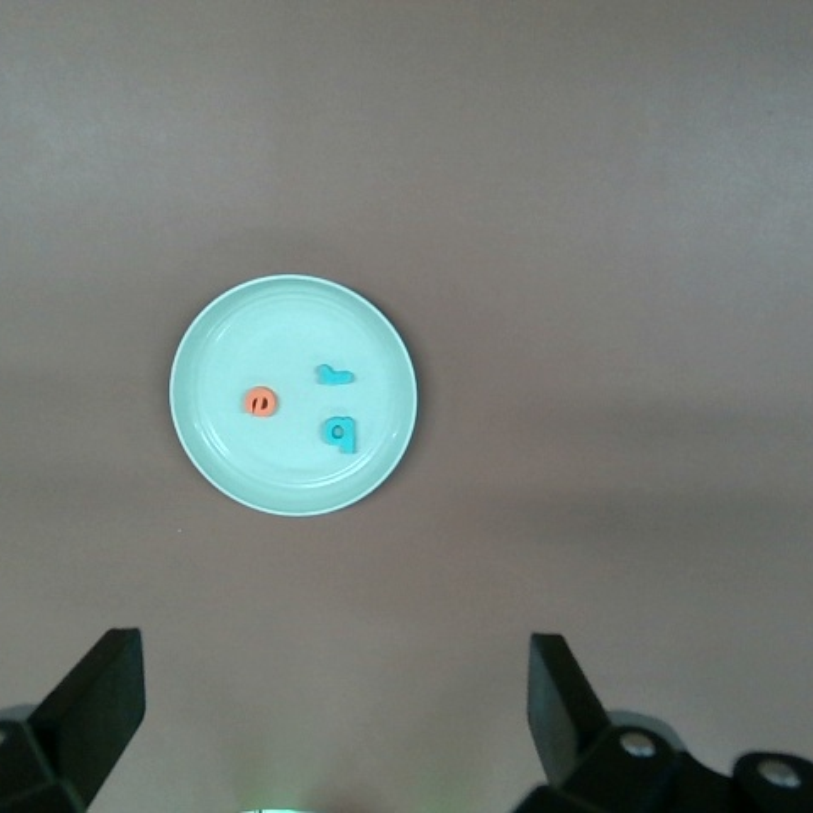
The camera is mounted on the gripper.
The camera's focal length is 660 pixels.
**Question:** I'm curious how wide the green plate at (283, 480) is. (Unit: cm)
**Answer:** I'd say 20.0 cm.

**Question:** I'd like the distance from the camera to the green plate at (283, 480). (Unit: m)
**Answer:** About 0.562 m from the camera.

